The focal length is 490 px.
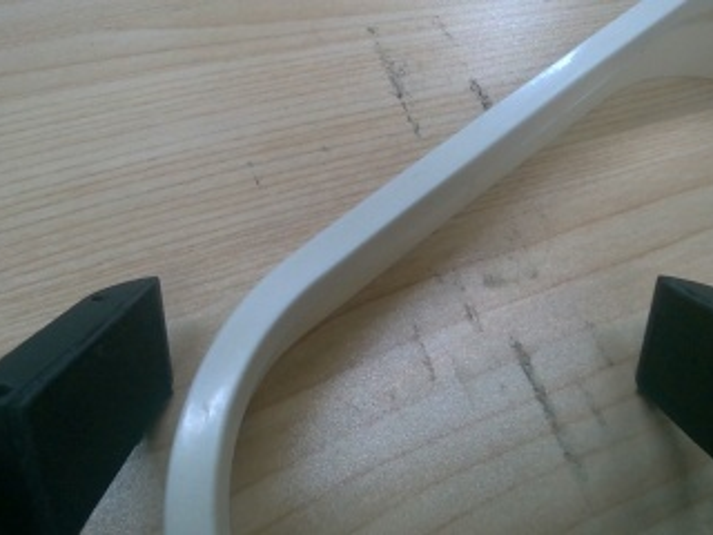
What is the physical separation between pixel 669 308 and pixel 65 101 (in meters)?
0.15

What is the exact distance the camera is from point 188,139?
12.4 cm

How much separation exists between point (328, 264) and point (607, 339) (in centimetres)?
6.3

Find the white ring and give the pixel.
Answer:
[415,210]

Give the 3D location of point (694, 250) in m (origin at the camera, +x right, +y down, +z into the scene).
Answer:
(0.078, -0.004, 0.111)

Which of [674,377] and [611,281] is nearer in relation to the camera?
[674,377]

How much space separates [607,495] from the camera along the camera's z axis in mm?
88

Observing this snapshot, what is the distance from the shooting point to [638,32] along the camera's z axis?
0.10m

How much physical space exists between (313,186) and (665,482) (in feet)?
0.31

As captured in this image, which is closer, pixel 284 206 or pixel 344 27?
pixel 284 206

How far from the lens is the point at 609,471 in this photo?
0.09 m

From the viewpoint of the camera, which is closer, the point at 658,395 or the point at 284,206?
the point at 658,395

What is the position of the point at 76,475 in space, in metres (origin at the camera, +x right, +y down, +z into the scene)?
(-0.036, 0.027, 0.062)

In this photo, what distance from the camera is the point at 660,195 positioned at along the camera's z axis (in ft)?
0.39

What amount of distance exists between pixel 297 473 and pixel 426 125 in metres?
0.09

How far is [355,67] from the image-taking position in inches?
5.34

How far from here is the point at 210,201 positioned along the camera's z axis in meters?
0.12

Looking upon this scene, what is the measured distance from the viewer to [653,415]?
95 mm
